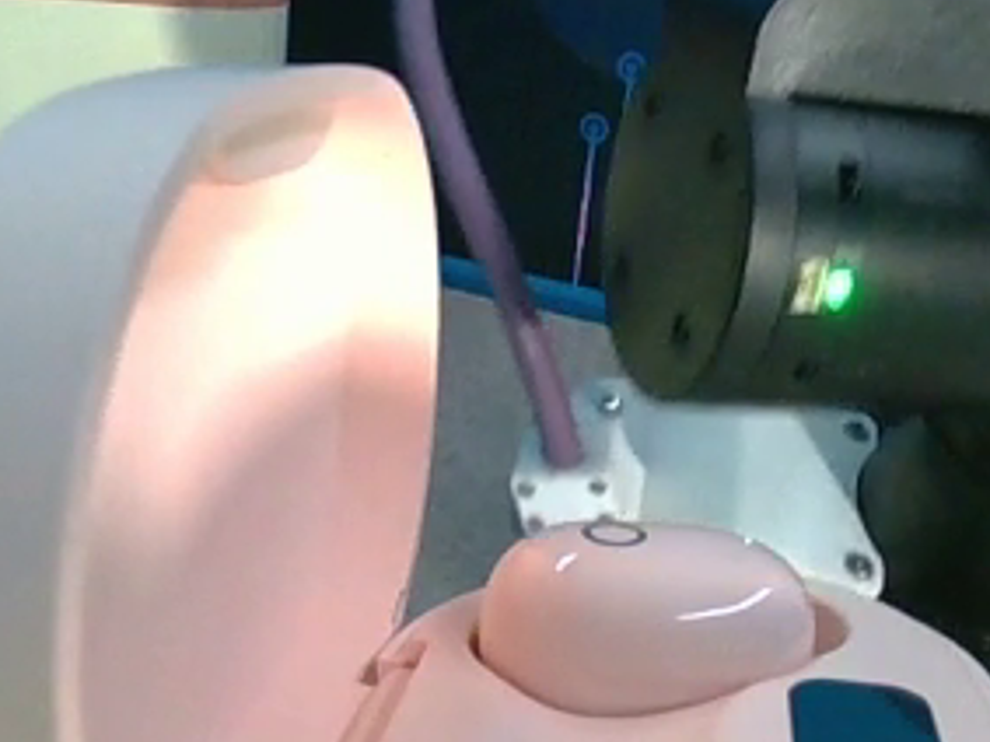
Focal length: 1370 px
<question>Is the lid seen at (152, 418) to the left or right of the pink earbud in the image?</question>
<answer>Left</answer>
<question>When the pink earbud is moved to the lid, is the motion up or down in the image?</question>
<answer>Up</answer>
